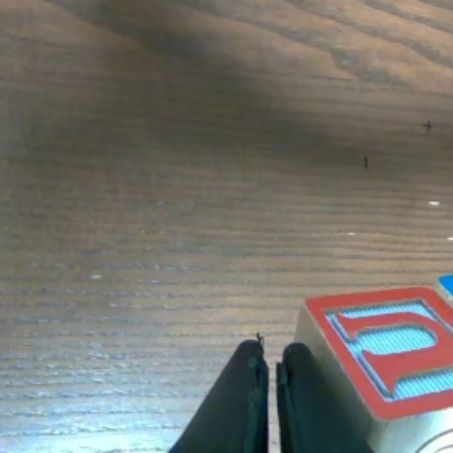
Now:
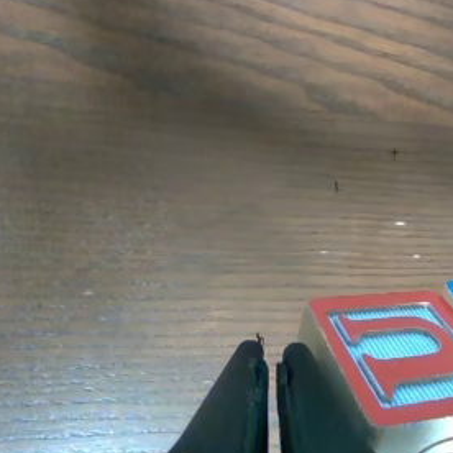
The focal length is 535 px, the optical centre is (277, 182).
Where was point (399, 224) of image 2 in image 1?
[433, 203]
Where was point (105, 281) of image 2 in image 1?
[115, 263]
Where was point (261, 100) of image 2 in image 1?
[285, 67]
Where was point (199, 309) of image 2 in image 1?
[217, 294]
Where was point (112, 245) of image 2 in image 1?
[122, 224]
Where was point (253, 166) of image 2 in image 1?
[276, 139]
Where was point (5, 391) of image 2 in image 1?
[7, 382]
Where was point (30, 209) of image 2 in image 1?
[32, 184]
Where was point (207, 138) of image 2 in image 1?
[226, 108]
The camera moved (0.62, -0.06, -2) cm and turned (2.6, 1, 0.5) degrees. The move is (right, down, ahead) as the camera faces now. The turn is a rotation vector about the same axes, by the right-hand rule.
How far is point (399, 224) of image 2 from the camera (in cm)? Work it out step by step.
In image 1: (433, 203)
Lens distortion: small
Without the rotation = (433, 203) rotated by (-2.6, -1, -0.5) degrees = (424, 226)
Parallax in x = 424 - 399 = 25 px
Pixels from centre = 424 - 277 = 147 px
Depth = (focal length * move right - pixels from centre * move ahead) / parallax = (535 * 0.62 - 147 * (-2)) / 25 = (331.7 - (-294)) / 25 = 625.7 / 25 = 25.0 cm
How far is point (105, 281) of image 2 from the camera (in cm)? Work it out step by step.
In image 1: (115, 263)
Lens distortion: small
Without the rotation = (115, 263) rotated by (-2.6, -1, -0.5) degrees = (104, 290)
Parallax in y = 290 - 281 = 9 px, too small to triangulate
Depth ~ 20.3 cm
